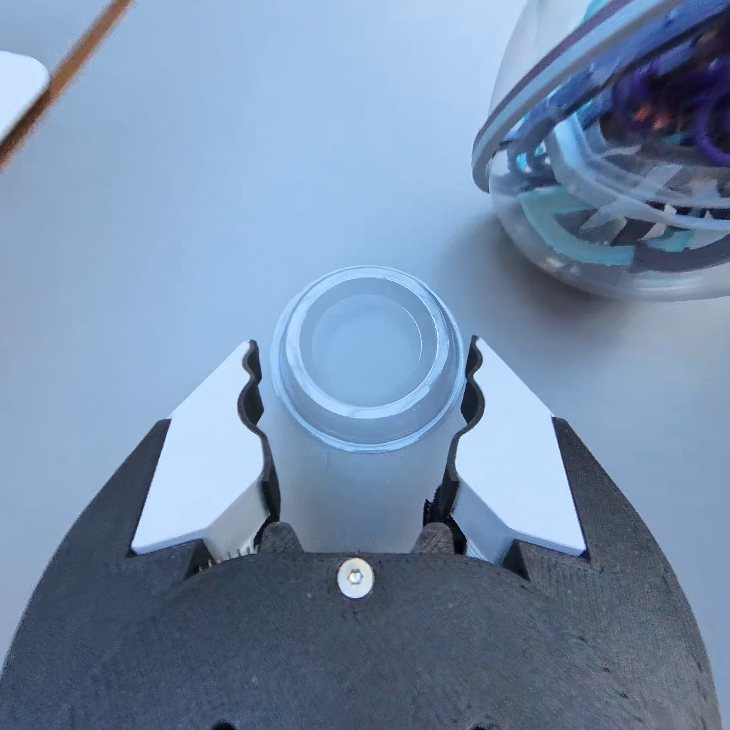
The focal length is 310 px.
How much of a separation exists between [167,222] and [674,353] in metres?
0.324

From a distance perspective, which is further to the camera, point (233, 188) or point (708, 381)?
point (233, 188)

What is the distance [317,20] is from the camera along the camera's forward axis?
26.6 cm

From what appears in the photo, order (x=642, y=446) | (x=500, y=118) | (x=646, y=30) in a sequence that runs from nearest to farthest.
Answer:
(x=646, y=30), (x=500, y=118), (x=642, y=446)

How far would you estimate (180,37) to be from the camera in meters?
0.262

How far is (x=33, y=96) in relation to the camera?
0.239 m

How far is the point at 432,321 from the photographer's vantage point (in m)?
0.164

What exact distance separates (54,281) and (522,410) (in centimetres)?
27.5

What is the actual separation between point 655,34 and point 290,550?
16.4 centimetres

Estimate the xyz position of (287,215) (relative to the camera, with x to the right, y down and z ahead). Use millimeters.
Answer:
(-52, -102, 208)

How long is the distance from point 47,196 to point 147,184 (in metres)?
0.070

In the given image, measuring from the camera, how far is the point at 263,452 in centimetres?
7.7

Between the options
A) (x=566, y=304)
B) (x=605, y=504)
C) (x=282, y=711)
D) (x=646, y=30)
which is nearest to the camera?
(x=282, y=711)

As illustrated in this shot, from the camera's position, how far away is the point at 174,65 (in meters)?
0.253

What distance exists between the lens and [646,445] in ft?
0.525

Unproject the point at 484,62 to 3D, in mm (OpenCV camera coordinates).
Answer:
(97, -243, 247)

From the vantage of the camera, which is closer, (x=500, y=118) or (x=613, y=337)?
(x=500, y=118)

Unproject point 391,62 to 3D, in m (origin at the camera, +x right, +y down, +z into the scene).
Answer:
(0.021, -0.247, 0.250)

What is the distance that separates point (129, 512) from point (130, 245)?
0.206 metres

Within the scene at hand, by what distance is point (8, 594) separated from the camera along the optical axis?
146 mm

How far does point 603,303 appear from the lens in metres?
0.184

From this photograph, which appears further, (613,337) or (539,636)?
(613,337)

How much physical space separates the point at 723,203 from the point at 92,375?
0.298m
